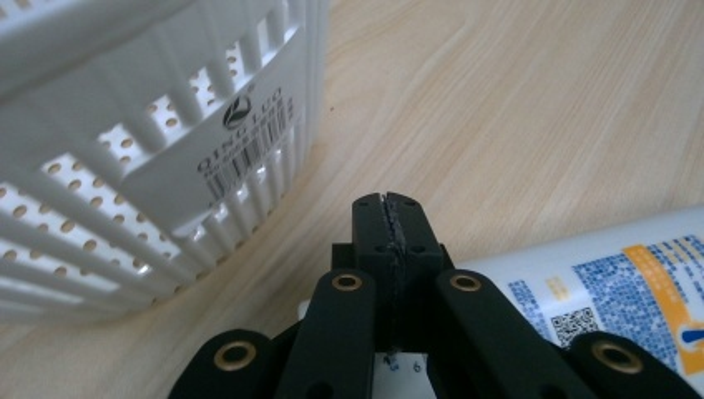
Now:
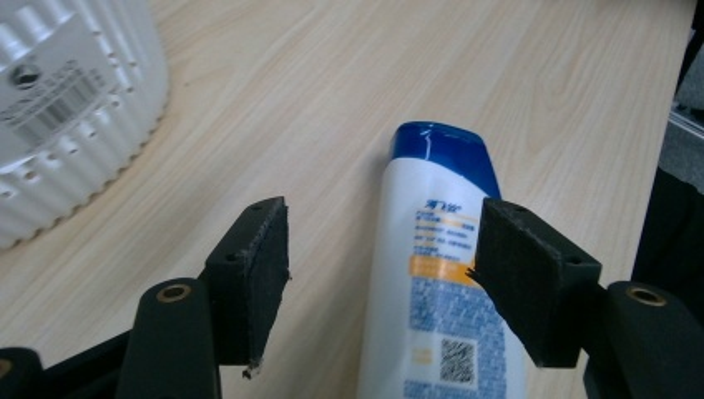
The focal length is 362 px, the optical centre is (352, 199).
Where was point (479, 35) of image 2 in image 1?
[663, 58]
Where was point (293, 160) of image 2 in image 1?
[464, 209]
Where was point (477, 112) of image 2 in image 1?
[679, 155]
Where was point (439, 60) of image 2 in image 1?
[620, 89]
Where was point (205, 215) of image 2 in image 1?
hidden
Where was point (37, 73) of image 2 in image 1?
[247, 108]
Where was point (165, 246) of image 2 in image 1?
hidden
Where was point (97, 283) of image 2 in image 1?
hidden
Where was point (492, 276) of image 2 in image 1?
on the gripper
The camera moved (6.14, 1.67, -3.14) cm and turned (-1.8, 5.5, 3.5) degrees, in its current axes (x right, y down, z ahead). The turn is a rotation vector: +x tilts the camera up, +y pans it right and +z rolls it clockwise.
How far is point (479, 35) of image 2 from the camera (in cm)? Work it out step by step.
Match in image 1: (663, 58)
Lens distortion: small
With the camera's turn undone = (663, 58) rotated by (1.8, -5.5, -3.5) degrees = (602, 39)
Parallax in x = 602 - 479 = 123 px
Pixels from centre = 602 - 352 = 250 px
Depth = (focal length · move right - pixels from centre · move ahead) / parallax = (362 · 6.14 - 250 · (-3.14)) / 123 = (2222.68 - (-785)) / 123 = 3007.68 / 123 = 24.5 cm
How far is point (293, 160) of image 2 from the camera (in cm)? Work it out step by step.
Match in image 1: (464, 209)
Lens distortion: small
With the camera's turn undone = (464, 209) rotated by (1.8, -5.5, -3.5) degrees = (427, 192)
Parallax in x = 427 - 293 = 134 px
Pixels from centre = 427 - 352 = 75 px
Depth = (focal length · move right - pixels from centre · move ahead) / parallax = (362 · 6.14 - 75 · (-3.14)) / 134 = (2222.68 - (-235.5)) / 134 = 2458.18 / 134 = 18.3 cm
